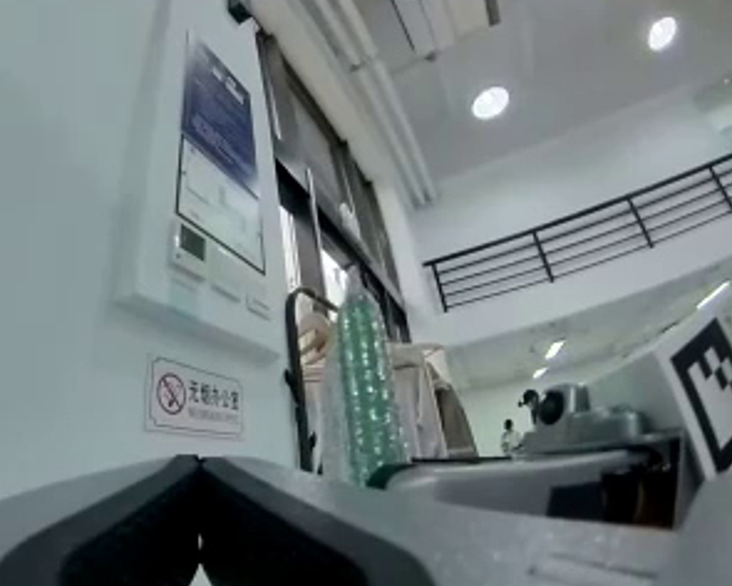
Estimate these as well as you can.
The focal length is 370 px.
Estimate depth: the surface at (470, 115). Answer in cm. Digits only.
588.8

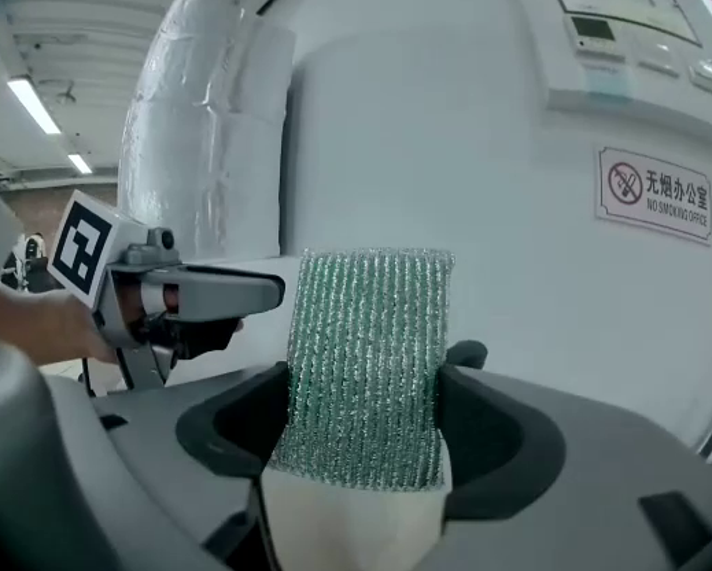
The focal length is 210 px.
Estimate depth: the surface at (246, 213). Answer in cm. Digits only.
43.0

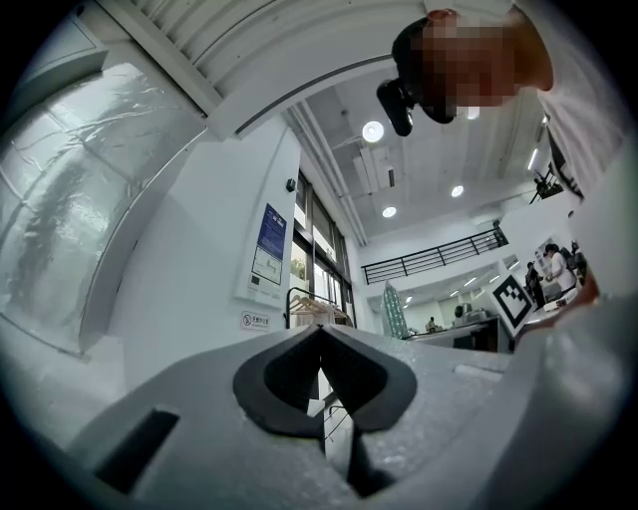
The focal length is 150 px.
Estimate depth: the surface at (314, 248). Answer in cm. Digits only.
274.1

